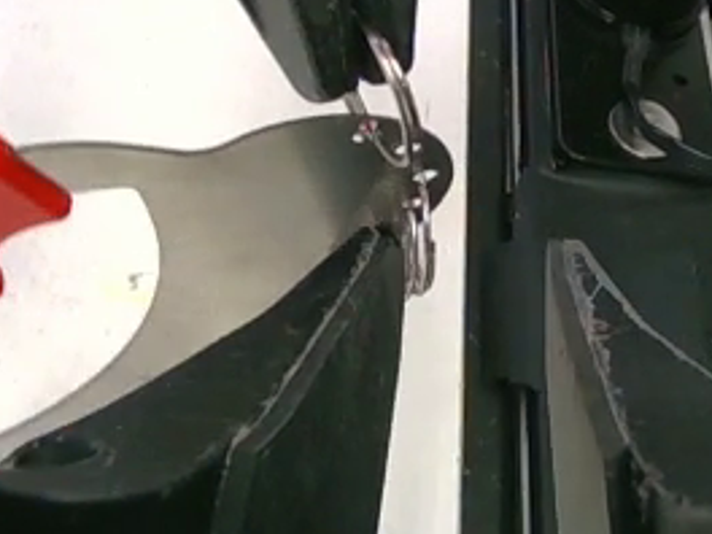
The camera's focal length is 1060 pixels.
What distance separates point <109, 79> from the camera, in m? ~0.390 m
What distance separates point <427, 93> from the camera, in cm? ~41.0 cm
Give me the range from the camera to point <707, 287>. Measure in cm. ~38.0 cm
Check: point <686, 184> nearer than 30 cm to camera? nope
